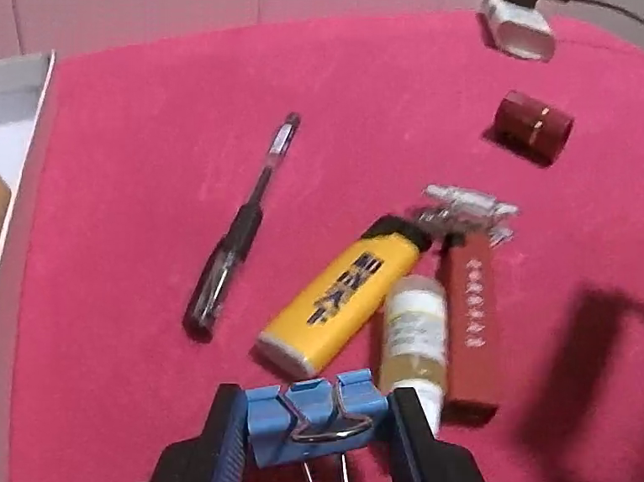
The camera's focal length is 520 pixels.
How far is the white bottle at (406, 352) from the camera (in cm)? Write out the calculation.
Physical span ≈ 1.9 cm
Endpoints: (383, 351), (447, 356)
Span in pixels = √((447 - 383)² + (356 - 351)²) = 64 px
Depth = focal length × physical span / span in pixels = 520 × 1.9 / 64 = 15.4 cm
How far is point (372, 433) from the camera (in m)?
0.115
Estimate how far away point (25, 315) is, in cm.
17.1
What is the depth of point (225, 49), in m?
0.353
